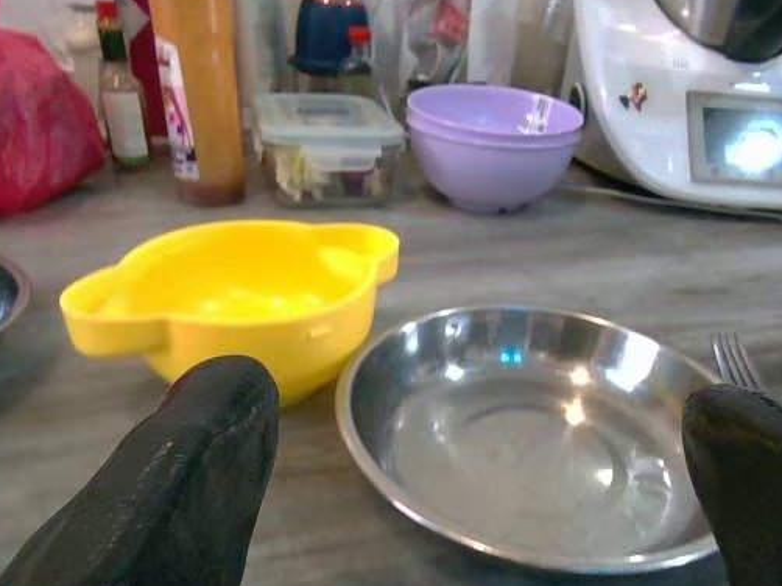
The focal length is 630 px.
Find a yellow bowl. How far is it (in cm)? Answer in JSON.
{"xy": [282, 293], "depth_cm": 30.8}
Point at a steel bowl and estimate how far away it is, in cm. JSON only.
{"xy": [517, 427], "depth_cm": 27.0}
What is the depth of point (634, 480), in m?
0.248
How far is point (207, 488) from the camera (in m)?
0.071
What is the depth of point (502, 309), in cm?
29.8
